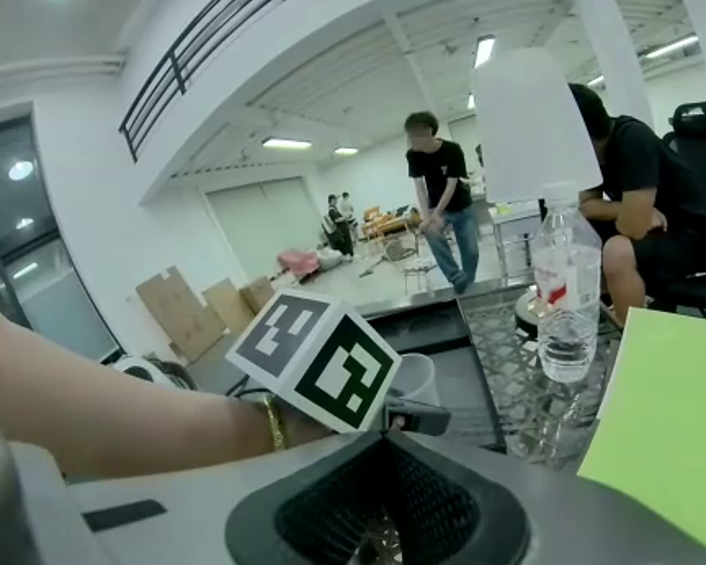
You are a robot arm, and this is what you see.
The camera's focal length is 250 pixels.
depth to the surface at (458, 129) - 4.895 meters
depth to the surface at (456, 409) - 0.260 meters
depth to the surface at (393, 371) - 0.154 meters
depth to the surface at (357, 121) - 4.311 meters
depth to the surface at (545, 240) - 0.200 meters
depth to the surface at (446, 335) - 0.372 meters
